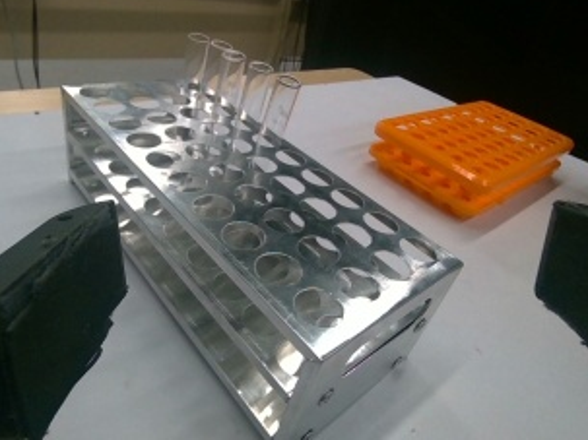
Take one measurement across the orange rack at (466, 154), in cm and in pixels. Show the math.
Actual span ≈ 15.9 cm
Edge pixels: (385, 120), (529, 184)
Span in pixels = √((529 − 385)² + (184 − 120)²) = 158 px
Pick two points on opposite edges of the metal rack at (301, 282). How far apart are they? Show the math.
Actual span ≈ 11.9 cm
Edge pixels: (171, 313), (288, 144)
Span in pixels = √((288 − 171)² + (313 − 144)²) = 206 px
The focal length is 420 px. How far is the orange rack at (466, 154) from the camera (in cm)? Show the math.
Depth = focal length × actual span / span in pixels = 420 × 15.9 / 158 = 42.3 cm
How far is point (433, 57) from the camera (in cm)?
135.3
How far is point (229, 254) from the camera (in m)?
0.170
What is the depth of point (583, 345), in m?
0.277
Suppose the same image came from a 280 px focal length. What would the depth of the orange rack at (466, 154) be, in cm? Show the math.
Depth = focal length × actual span / span in pixels = 280 × 15.9 / 158 = 28.2 cm
